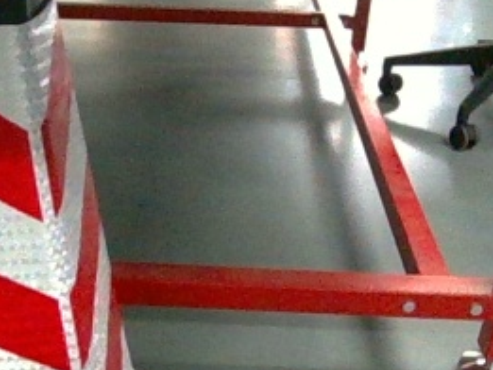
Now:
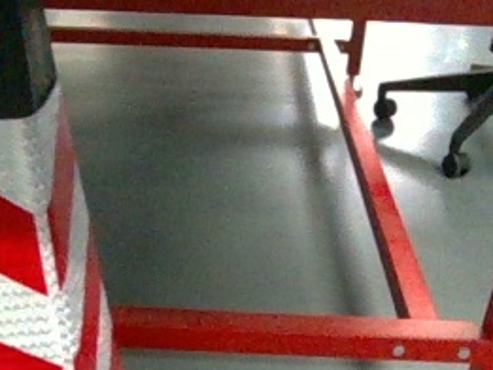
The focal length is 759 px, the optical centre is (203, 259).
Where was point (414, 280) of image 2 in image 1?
[424, 238]
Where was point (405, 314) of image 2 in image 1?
[414, 270]
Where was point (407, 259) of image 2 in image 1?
[415, 218]
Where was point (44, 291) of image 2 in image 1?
[38, 216]
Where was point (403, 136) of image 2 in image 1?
[408, 111]
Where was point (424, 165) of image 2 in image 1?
[430, 137]
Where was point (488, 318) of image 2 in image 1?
out of view
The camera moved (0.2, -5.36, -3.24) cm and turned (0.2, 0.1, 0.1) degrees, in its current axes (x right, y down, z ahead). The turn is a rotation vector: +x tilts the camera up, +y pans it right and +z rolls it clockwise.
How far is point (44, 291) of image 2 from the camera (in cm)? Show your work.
In image 1: (38, 216)
Lens distortion: small
With the camera's turn undone = (38, 216) rotated by (-0.2, -0.1, -0.1) degrees = (37, 219)
Disparity in y = 219 - 291 = -72 px
Pixels from centre = 219 - 259 = -40 px
Depth = (focal length · move down - pixels from centre · move ahead) / disparity = (759 · (-5.36) - (-40) · (-3.24)) / (-72) = (-4068.24 - 129.6) / (-72) = -4197.84 / (-72) = 58.3 cm
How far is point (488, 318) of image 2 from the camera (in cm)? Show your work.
In image 1: out of view, so can't triangulate
Estimated depth ≈ 94.3 cm
